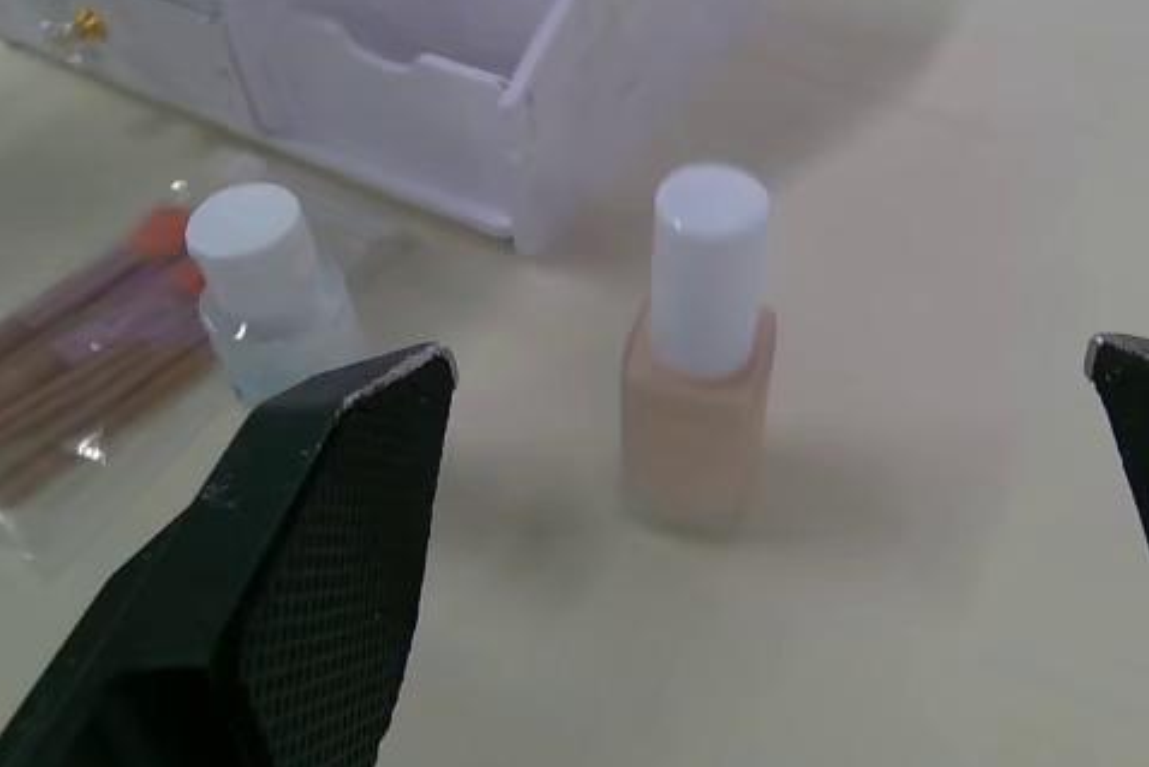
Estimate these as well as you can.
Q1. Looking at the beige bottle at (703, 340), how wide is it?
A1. 0.033 meters

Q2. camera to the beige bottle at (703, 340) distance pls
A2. 0.204 meters

